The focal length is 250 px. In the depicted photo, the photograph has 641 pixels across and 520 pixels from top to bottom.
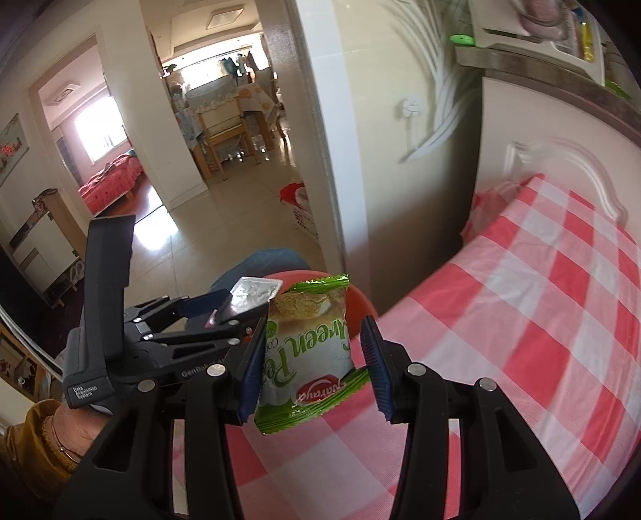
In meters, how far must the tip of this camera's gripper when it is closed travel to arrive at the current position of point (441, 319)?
0.106

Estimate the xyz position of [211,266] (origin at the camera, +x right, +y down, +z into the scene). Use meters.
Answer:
(-0.568, 0.030, 1.233)

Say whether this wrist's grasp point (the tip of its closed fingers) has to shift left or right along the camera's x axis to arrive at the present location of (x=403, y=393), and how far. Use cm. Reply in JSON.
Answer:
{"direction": "right", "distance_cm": 2.7}

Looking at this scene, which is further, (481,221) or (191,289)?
(191,289)

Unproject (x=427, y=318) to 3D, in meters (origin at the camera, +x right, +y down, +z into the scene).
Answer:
(0.086, 0.045, 0.175)

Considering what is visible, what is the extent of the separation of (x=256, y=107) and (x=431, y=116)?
2140mm

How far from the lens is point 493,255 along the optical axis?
0.641ft

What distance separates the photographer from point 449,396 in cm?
6.6

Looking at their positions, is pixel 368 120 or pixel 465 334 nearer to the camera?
pixel 465 334

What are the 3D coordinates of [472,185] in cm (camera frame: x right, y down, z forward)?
(45.8, -22.3, 59.4)

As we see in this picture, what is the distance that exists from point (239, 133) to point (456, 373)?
7.641ft

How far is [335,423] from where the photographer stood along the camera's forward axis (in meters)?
0.137

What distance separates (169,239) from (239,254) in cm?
74.5

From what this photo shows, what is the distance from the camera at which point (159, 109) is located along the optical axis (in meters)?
1.404

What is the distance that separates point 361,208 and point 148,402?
37.0cm

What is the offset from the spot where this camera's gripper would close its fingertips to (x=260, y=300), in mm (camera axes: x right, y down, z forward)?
(-51, -2, 80)

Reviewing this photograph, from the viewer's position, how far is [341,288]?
0.120 metres

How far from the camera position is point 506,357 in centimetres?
13.1

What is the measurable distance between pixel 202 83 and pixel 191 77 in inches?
104.98

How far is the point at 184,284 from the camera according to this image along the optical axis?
1181 millimetres

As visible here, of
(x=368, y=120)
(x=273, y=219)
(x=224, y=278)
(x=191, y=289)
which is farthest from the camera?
(x=273, y=219)

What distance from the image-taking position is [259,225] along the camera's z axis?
1.403 m

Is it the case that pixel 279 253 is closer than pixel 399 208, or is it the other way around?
pixel 279 253

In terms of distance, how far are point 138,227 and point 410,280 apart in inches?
92.46

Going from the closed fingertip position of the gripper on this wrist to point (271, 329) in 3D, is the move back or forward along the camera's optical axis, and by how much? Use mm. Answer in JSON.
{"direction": "back", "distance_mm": 27}

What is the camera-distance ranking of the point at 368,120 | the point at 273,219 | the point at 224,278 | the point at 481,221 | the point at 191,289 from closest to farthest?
the point at 368,120, the point at 224,278, the point at 481,221, the point at 191,289, the point at 273,219

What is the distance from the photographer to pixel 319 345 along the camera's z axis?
0.325 ft
